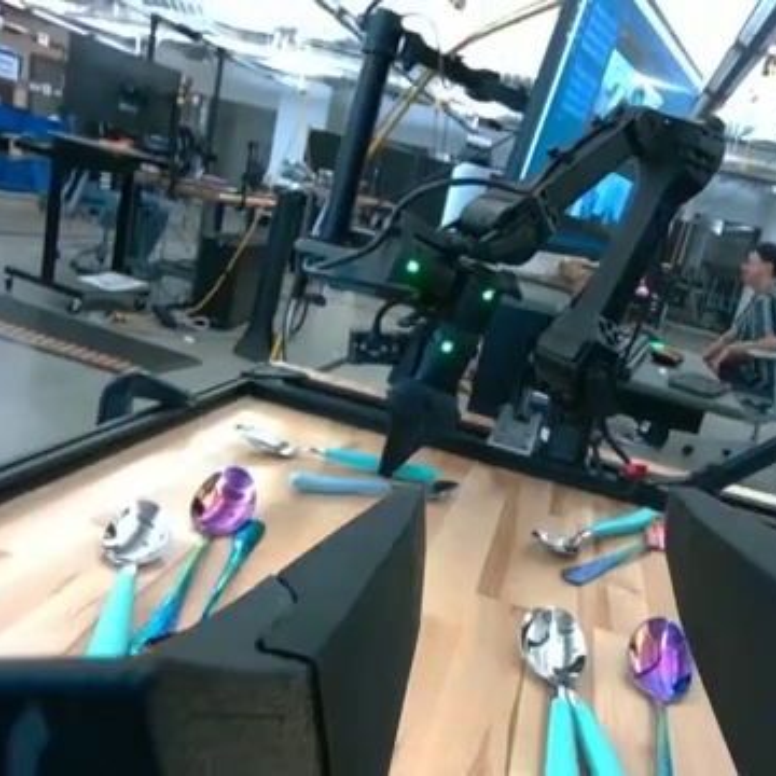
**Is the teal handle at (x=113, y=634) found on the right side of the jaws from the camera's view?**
No.

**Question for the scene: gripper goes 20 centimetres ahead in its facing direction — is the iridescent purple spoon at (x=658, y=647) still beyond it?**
Yes.

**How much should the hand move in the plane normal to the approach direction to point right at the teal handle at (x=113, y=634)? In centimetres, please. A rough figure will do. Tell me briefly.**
Move the gripper 20 centimetres left and 18 centimetres down.

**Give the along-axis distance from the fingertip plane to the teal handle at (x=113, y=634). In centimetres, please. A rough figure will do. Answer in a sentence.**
The remaining forward travel before the fingers are even with the teal handle at (x=113, y=634) is 19 centimetres.

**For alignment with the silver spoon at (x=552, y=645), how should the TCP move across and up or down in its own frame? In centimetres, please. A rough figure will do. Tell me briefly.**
Shift 3 centimetres right and 24 centimetres down.

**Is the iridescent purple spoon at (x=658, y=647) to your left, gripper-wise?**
No.

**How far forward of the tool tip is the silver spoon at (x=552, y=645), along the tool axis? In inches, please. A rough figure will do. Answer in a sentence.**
The silver spoon at (x=552, y=645) lies ahead of the gripper tips, along the gripper axis, by 10 inches.

